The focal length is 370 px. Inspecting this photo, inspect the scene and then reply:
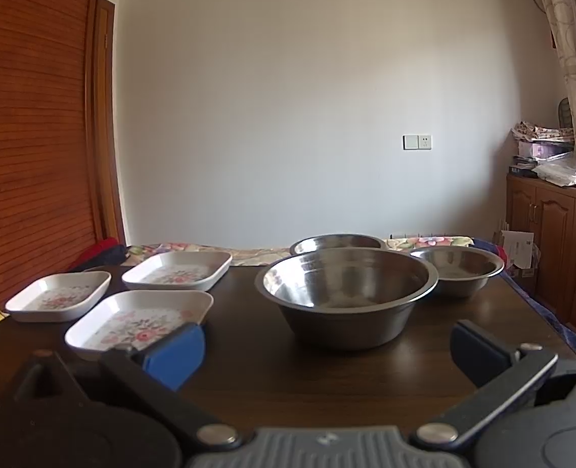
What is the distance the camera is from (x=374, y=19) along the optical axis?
1.974 metres

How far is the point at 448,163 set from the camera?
210.6cm

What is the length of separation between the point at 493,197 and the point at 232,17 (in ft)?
6.583

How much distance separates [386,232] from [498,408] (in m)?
2.269

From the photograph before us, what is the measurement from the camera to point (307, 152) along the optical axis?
2.216m

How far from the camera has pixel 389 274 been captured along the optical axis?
397 mm

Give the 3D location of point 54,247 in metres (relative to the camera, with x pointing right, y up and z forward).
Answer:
(-0.822, -0.045, 1.135)

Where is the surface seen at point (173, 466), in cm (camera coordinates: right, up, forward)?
(-1.9, -3.5, 4.8)

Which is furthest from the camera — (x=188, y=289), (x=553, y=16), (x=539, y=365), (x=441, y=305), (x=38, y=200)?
(x=553, y=16)

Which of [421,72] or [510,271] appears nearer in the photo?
[510,271]

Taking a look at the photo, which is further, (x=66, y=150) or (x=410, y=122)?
(x=410, y=122)

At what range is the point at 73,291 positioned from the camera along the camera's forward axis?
504 millimetres

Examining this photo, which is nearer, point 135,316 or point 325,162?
point 135,316

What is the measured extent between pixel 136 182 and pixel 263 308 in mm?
2261

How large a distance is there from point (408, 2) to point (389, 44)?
32.6cm

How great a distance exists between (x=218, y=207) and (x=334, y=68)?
3.661 ft

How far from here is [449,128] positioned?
2061mm

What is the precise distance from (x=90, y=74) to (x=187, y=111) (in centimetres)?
100.6

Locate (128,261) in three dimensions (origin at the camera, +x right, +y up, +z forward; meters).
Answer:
(-0.631, -0.104, 1.385)

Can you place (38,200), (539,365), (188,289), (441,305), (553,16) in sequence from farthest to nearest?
(553,16) > (38,200) > (188,289) > (441,305) > (539,365)

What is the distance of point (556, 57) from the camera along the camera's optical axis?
1812 millimetres

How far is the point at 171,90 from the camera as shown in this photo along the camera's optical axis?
223.8 centimetres

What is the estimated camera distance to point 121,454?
0.162ft
